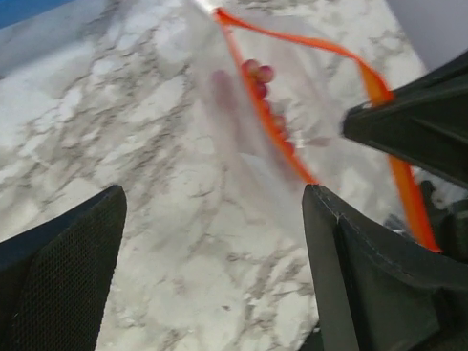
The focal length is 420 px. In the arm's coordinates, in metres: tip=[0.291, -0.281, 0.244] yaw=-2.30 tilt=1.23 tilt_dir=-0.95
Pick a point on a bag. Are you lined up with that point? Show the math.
Bag: pixel (262, 55)
Going straight down, the gripper lands at: (74, 236)
Error right in the picture ≈ 0.192 m
Error up in the picture ≈ 0.216 m
Picture right, in the arm's axes = (cos(yaw), sin(yaw)) = (cos(-2.30), sin(-2.30)) = (-0.666, -0.746)
Picture up, in the arm's axes = (-sin(yaw), cos(yaw)) = (0.746, -0.666)
Move = error right * picture right + error up * picture up = 0.192 * (-0.666, -0.746) + 0.216 * (0.746, -0.666) = (0.033, -0.287) m
Goal = tip + move = (0.291, -0.281) + (0.033, -0.287) = (0.324, -0.568) m
Distance to move = sqrt(0.033^2 + (-0.287)^2) = 0.289 m
Lined up (within 0.02 m)? 0.289 >= 0.02, so no
